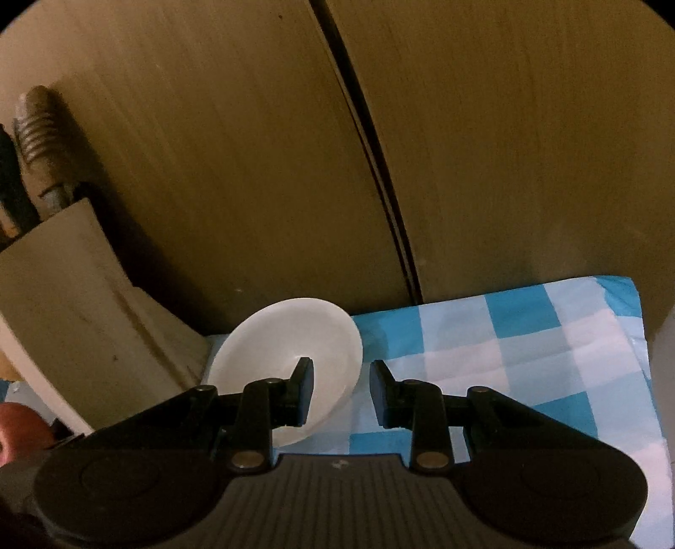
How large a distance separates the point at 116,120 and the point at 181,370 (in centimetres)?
21.3

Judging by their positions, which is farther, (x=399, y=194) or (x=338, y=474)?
(x=399, y=194)

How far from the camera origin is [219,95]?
0.484 feet

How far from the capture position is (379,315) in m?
0.258

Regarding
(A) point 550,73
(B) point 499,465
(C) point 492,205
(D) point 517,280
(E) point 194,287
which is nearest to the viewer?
(B) point 499,465

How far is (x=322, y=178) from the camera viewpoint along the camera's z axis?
18.7 centimetres

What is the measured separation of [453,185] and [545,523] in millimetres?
182

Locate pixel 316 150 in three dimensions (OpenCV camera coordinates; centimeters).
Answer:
(-1.4, -8.6, 17.4)

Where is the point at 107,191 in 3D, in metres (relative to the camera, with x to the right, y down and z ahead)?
(-0.186, -0.083, 0.190)

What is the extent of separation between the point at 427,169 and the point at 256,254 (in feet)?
0.455

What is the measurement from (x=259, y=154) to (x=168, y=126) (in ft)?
0.218

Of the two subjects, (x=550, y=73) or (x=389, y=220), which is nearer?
(x=550, y=73)

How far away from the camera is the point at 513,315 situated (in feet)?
0.702

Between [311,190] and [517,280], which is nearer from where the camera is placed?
[311,190]

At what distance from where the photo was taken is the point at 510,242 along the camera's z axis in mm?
200

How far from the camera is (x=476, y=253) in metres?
0.211

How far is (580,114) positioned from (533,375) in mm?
173

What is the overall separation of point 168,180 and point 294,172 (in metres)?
0.093

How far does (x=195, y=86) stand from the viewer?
0.465 ft

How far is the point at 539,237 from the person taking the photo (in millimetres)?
194

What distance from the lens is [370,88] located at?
0.140m

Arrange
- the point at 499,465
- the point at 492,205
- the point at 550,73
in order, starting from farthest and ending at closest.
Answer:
the point at 492,205 > the point at 550,73 > the point at 499,465

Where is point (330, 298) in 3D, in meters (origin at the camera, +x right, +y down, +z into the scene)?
(-0.008, 0.003, 0.262)
